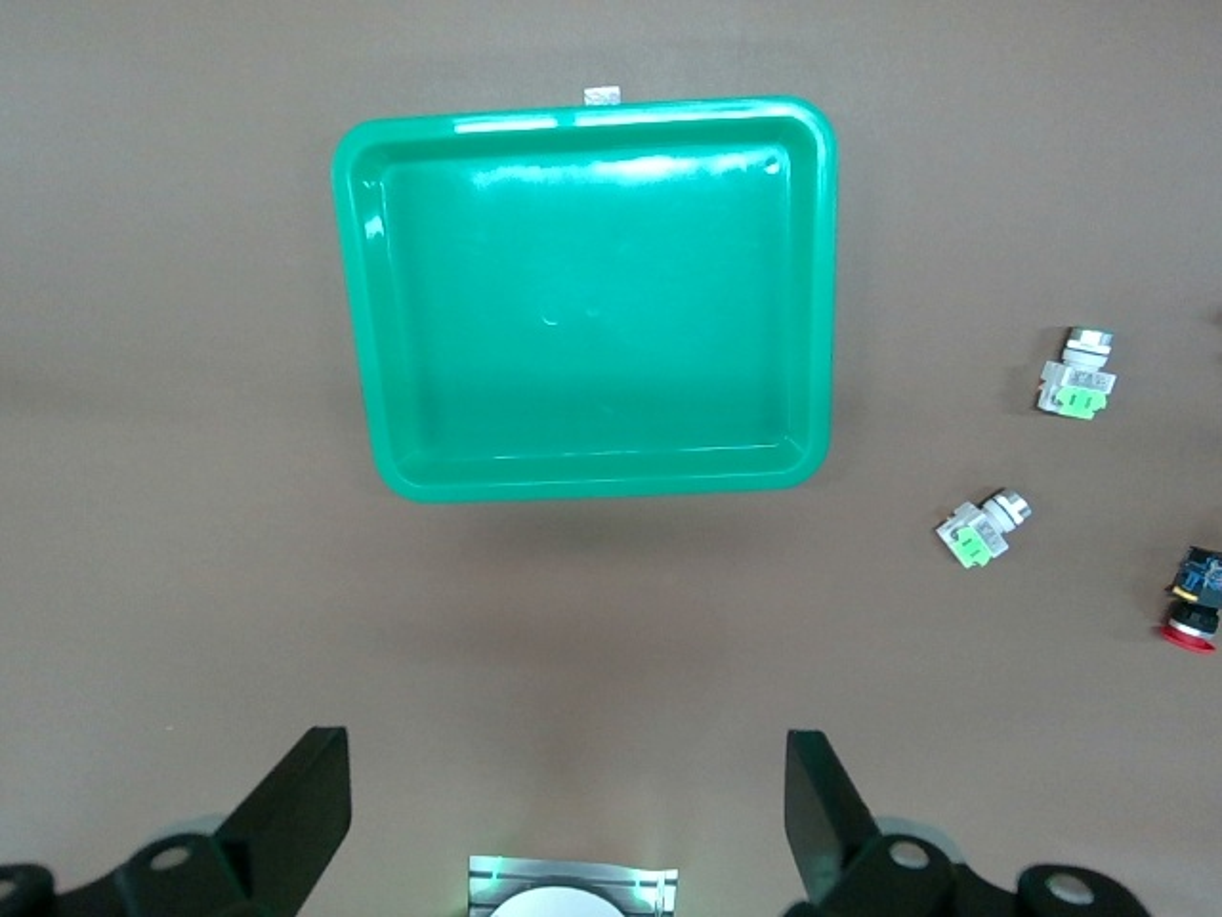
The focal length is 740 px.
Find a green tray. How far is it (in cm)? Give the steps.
Pixel: (592, 287)
Endpoints: (353, 313), (833, 289)
Size in the image = sqrt((833 - 353)**2 + (313 - 289)**2) = 481 px
Actual size ~ 33.1 cm
Distance from the camera = focal length * actual size / size in the image = 740 * 33.1 / 481 = 50.9 cm
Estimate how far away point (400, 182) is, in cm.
51.0
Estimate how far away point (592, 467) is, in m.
0.558
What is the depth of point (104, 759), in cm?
66.3
